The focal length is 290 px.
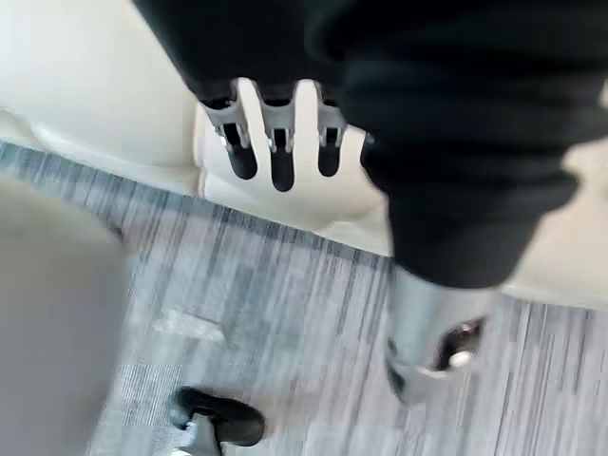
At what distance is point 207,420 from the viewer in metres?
0.521

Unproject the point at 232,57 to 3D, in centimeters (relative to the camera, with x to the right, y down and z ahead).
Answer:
(-1.9, -4.3, 6.8)

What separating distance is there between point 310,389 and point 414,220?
62.1 centimetres

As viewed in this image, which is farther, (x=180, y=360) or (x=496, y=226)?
(x=180, y=360)

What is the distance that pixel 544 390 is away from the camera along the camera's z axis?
32.99 inches

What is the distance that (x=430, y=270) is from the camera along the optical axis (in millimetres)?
98

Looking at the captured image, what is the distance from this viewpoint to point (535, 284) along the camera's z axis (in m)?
0.403

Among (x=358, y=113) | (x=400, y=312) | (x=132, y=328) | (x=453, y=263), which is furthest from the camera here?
(x=132, y=328)

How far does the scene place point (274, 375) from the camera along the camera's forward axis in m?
0.588

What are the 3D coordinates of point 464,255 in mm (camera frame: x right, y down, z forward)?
(47, 6, 90)

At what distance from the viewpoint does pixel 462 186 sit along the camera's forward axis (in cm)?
7.3

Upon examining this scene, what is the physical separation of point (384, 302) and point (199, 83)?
2.194ft

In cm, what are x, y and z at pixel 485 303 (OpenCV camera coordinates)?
(6.5, 2.5, 10.9)

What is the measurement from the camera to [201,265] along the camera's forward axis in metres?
0.551

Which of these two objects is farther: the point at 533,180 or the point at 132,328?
the point at 132,328

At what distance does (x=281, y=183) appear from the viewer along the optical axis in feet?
0.552

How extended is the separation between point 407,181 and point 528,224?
0.038 meters

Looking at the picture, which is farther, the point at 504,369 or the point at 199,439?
the point at 504,369

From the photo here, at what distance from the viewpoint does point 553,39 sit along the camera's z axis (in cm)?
4.2

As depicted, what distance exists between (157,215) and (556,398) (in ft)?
3.890

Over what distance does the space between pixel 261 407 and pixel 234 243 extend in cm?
33.2

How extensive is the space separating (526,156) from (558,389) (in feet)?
3.774

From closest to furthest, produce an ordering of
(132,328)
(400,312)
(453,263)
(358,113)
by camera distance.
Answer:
(358,113)
(453,263)
(400,312)
(132,328)
